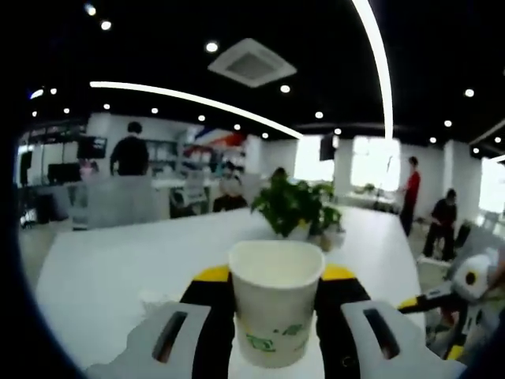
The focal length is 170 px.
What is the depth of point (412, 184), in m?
2.406
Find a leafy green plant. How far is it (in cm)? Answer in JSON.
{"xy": [288, 205], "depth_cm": 60.7}
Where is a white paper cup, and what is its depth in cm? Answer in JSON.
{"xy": [263, 335], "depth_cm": 7.5}
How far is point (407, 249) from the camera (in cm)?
62.6
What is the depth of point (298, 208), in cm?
62.6
